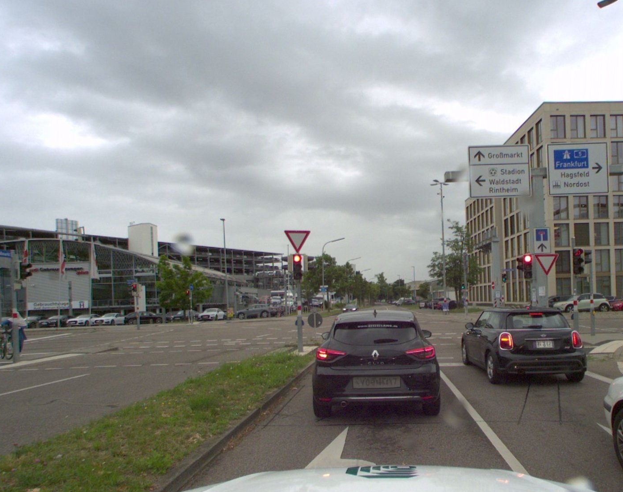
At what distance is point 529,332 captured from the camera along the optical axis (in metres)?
7.02

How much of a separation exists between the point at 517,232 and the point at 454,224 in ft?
47.8

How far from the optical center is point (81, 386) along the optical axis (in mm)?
9284

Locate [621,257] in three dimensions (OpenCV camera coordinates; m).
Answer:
(40.74, 1.30, 51.43)

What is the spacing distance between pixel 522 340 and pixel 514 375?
130 cm

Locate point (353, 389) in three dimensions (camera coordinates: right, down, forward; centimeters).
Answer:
(55, 178, 522)

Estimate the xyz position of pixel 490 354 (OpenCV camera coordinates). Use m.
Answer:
(3.31, 1.97, 7.40)

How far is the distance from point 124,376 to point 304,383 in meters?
4.54

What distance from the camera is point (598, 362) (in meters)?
8.94

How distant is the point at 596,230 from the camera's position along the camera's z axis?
5203cm

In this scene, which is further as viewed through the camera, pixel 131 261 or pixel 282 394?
pixel 131 261

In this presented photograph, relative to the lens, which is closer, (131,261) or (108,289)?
(131,261)

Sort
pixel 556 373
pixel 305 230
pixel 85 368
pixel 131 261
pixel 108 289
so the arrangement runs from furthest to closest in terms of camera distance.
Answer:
pixel 108 289 → pixel 131 261 → pixel 305 230 → pixel 85 368 → pixel 556 373

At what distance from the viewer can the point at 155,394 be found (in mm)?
7727

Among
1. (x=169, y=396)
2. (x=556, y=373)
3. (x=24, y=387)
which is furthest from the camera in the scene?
(x=24, y=387)

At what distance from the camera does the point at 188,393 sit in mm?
6912

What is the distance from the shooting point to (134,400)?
719cm

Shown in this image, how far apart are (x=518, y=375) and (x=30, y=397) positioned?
9.15 metres

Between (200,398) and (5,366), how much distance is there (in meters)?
10.8

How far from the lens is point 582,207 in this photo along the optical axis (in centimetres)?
5257

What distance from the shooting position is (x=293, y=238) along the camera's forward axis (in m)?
14.2

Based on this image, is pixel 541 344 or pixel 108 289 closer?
pixel 541 344

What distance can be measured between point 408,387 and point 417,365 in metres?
0.36
